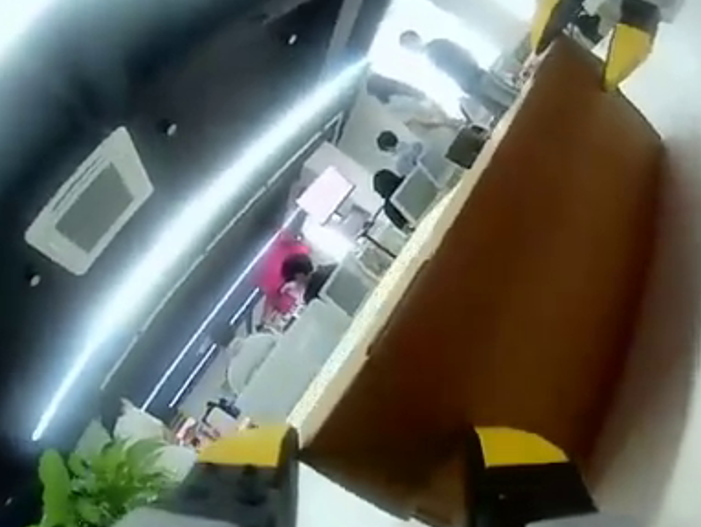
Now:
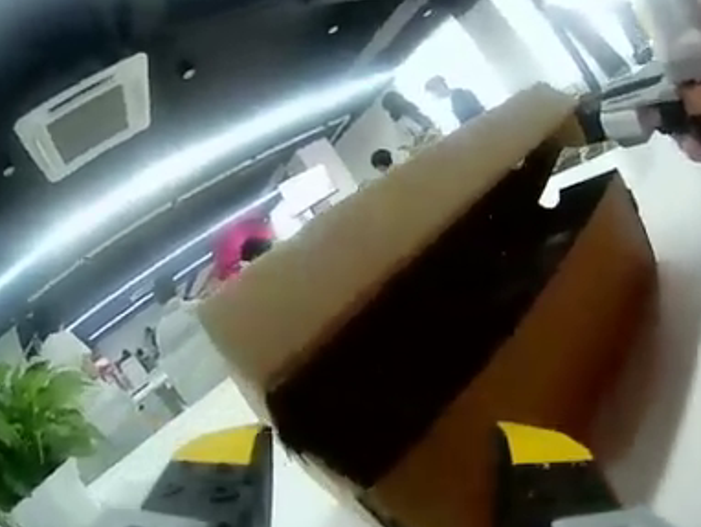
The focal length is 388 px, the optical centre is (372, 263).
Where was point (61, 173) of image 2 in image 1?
[86, 264]
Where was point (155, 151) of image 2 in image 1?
[167, 212]
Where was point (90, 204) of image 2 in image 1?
[126, 282]
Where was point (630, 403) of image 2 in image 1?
[670, 292]
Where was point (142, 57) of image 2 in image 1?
[122, 131]
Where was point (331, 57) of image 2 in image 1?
[301, 65]
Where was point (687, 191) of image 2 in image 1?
[667, 61]
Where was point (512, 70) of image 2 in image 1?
[477, 14]
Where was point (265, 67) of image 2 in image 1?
[242, 96]
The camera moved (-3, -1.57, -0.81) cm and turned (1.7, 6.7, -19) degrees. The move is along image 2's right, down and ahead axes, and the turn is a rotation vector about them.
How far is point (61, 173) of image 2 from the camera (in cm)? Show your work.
Same point in image 1: (86, 264)
Lens distortion: too large to triangulate
Depth ≈ 208.6 cm
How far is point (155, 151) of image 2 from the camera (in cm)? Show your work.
Same point in image 1: (167, 212)
Lens distortion: too large to triangulate
Depth ≈ 316.9 cm
